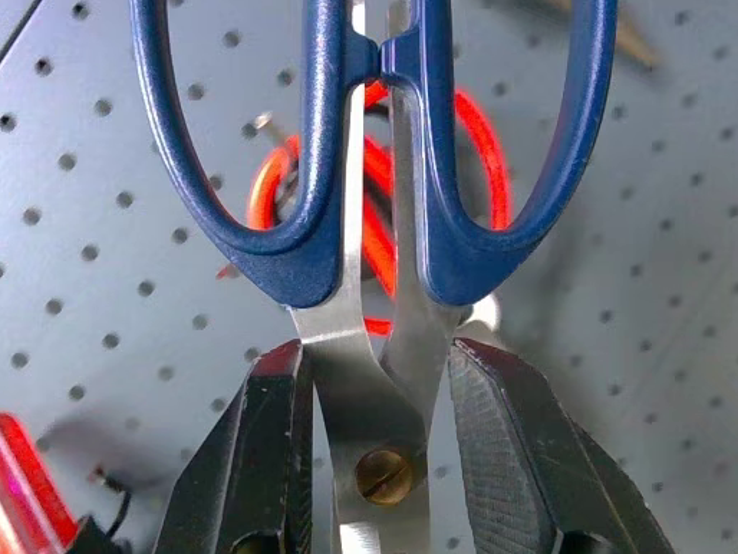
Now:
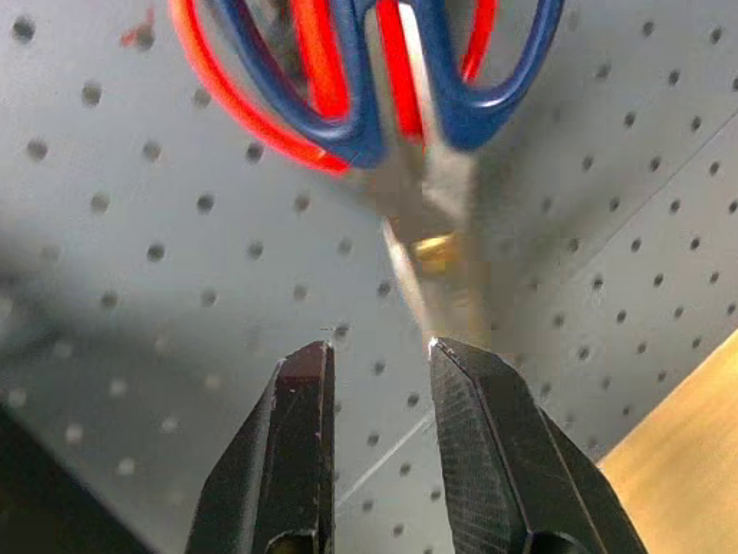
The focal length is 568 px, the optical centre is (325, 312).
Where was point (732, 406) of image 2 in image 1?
out of view
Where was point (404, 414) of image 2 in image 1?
hidden
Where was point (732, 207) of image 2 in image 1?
out of view
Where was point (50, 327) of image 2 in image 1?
hidden
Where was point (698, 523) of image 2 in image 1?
out of view
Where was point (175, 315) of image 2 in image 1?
hidden
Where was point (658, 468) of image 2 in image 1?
out of view
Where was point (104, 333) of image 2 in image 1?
hidden
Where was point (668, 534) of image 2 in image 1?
out of view
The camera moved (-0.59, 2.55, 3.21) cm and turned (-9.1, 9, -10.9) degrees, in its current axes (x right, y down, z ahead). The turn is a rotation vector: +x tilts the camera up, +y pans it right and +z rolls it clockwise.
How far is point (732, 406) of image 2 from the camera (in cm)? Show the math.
In image 1: out of view, so can't triangulate
Estimated depth ≈ 27.0 cm
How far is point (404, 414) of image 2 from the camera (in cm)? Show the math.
In image 1: hidden, so can't triangulate
Estimated depth ≈ 24.8 cm
